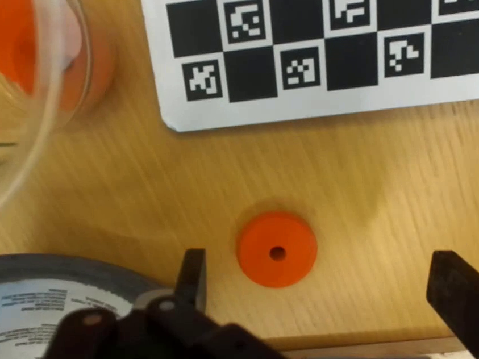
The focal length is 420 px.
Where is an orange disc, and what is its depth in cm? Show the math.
Position in the image: (277, 242)
Endpoints: (237, 250), (316, 250)
Span in the image = 316 - 237 = 79 px
Real span: about 3.7 cm
Distance = focal length * real span / span in the image = 420 * 3.7 / 79 = 19.7 cm
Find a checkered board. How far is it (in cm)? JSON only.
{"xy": [262, 60], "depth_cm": 16.8}
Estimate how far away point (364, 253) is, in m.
0.203
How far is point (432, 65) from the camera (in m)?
0.163
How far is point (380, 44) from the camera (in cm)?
16.2
